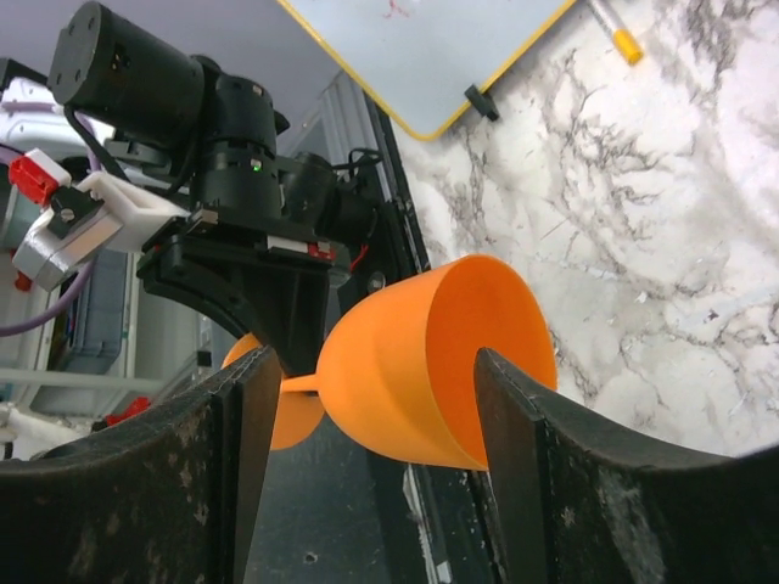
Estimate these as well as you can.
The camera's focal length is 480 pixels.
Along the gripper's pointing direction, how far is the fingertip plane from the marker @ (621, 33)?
Close to 13.1 in.

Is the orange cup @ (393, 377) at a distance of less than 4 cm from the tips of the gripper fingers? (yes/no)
Yes

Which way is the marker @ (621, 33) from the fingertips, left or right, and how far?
It's 7.7 in right.

